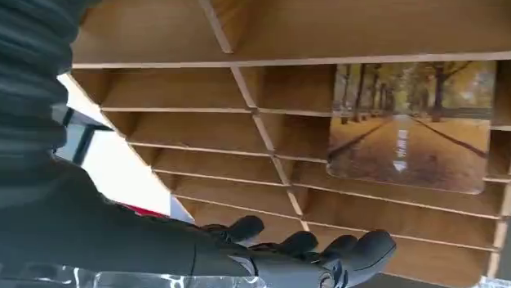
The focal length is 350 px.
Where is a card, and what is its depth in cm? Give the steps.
Pixel: (409, 139)
Opposite edges: (332, 112), (489, 128)
Span in the image = sqrt((489 - 332)^2 + (128 - 112)^2) = 158 px
True span ≈ 5.3 cm
Depth = focal length * true span / span in the image = 350 * 5.3 / 158 = 11.7 cm
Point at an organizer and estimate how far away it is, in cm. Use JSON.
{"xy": [209, 49], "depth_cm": 13.6}
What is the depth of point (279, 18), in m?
0.129
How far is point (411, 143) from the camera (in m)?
0.121
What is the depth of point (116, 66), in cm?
15.6
